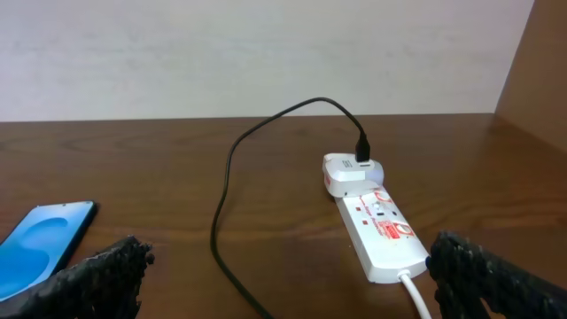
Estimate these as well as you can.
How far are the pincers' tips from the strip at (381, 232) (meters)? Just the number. 0.237
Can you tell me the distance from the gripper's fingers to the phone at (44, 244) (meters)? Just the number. 0.325
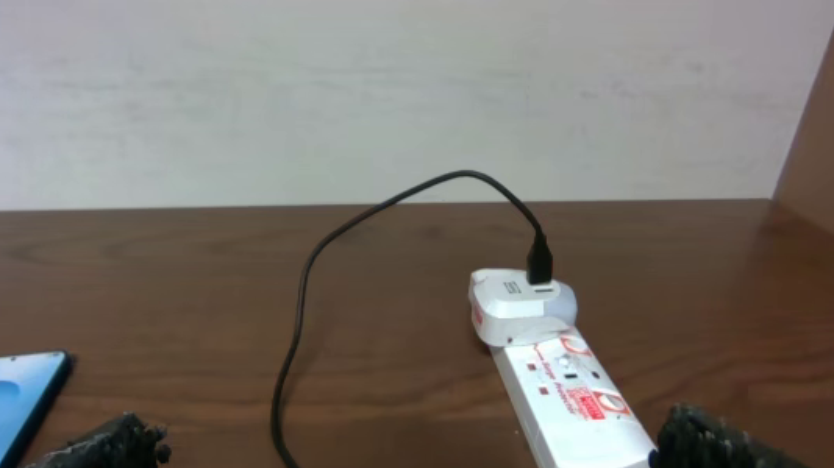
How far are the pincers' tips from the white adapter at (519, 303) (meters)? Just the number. 0.263
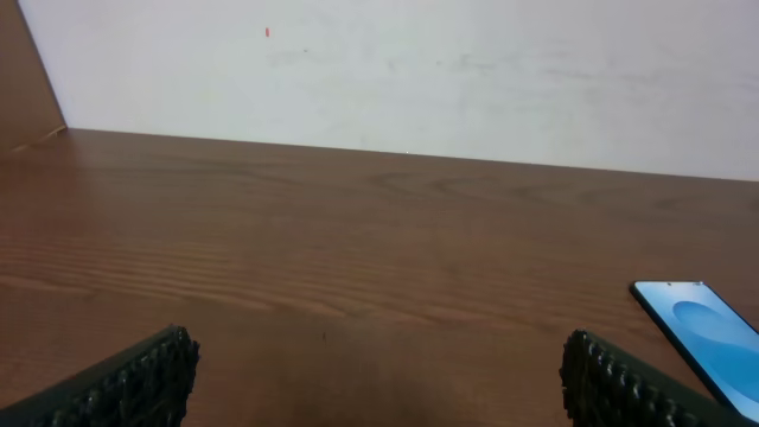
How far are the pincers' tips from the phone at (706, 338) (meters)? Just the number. 0.347
